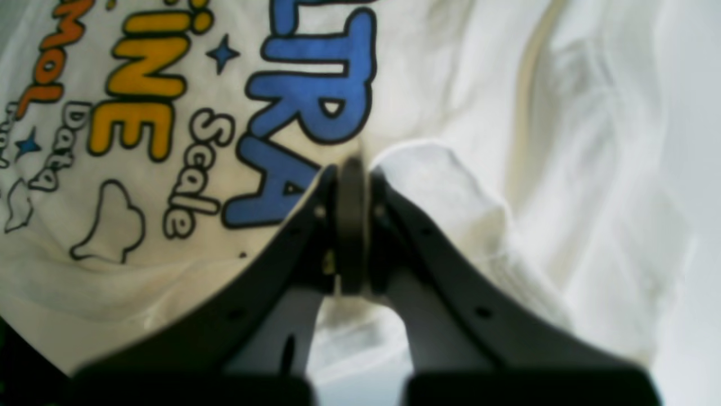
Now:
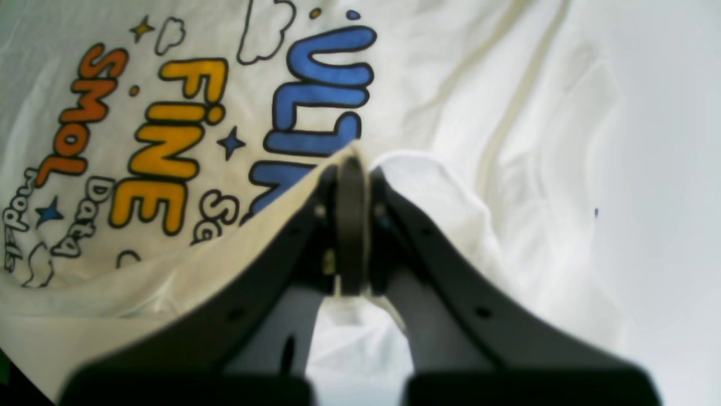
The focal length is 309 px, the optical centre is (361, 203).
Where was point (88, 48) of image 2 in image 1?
out of view
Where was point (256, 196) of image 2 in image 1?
[254, 113]
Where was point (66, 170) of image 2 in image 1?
[43, 98]
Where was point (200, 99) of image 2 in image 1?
[184, 5]
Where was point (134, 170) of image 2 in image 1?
[112, 91]
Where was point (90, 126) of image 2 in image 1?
[67, 49]
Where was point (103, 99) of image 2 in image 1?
[81, 18]
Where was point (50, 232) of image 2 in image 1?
[28, 165]
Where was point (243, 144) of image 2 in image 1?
[237, 54]
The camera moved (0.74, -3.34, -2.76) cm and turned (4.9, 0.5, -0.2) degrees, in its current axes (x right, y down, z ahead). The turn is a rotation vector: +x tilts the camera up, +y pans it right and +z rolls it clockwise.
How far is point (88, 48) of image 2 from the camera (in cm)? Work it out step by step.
Match in image 1: out of view, so can't triangulate
Estimated depth ≈ 30.9 cm
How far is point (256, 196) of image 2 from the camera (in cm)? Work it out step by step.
Match in image 1: (254, 113)
Lens distortion: small
Corrected for the turn = (254, 113) rotated by (-4.9, -0.5, 0.2) degrees = (254, 140)
Shift in y = 140 - 196 = -56 px
Pixels from centre = 140 - 203 = -63 px
Depth = (focal length * move down - pixels from centre * move ahead) / shift = (309 * (-3.34) - (-63) * (-2.76)) / (-56) = (-1032.06 - 173.88) / (-56) = -1205.94 / (-56) = 21.5 cm
